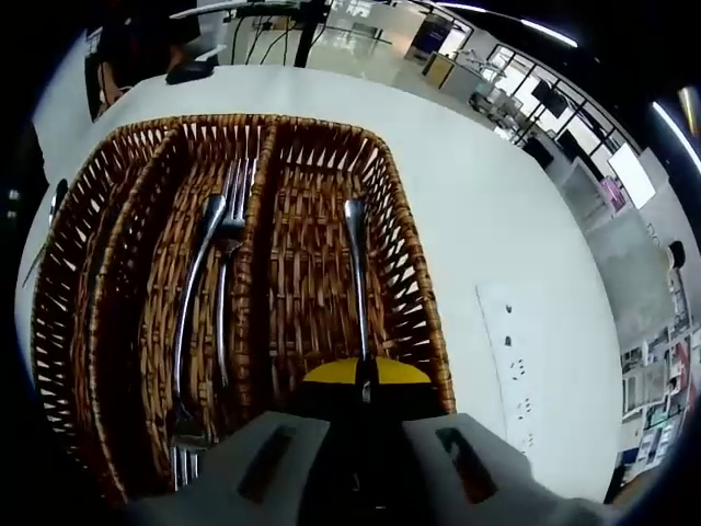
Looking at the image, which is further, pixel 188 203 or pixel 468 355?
pixel 468 355

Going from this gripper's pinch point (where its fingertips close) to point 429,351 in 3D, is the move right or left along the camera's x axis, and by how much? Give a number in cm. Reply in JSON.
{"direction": "right", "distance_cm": 1.9}

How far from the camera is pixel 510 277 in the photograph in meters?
0.21

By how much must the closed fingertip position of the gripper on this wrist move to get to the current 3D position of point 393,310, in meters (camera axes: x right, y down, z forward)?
(0.007, -0.023, 0.007)

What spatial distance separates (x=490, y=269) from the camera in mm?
207

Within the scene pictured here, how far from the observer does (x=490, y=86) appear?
3485mm

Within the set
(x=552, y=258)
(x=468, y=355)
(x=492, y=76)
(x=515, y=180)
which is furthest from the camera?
(x=492, y=76)

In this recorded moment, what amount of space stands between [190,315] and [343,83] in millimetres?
410

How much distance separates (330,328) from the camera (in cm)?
12.6

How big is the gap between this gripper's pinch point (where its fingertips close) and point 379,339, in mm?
7

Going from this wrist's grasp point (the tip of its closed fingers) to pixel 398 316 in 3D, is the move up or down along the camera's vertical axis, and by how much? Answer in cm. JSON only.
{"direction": "up", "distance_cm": 2.1}

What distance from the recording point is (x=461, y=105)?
3703 millimetres

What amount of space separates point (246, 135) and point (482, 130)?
0.54 m

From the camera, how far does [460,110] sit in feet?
11.31

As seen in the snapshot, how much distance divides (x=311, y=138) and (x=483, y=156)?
340mm

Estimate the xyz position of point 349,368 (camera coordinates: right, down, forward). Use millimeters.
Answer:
(-6, 51, 96)

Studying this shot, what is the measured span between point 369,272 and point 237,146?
0.462 feet

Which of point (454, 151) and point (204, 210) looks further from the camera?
point (454, 151)

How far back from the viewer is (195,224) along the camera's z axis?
0.417ft

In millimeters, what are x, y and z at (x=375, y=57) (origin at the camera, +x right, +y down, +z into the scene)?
(260, -4387, 3719)

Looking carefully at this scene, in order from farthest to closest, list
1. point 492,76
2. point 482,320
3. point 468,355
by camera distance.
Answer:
point 492,76 → point 482,320 → point 468,355

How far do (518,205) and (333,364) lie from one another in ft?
1.20

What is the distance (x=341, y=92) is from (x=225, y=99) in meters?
0.18

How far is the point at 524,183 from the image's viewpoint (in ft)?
1.26

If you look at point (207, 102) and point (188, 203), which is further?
point (207, 102)

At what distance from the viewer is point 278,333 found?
0.377ft

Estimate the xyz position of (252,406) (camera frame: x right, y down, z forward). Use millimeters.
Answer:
(-43, 58, 68)
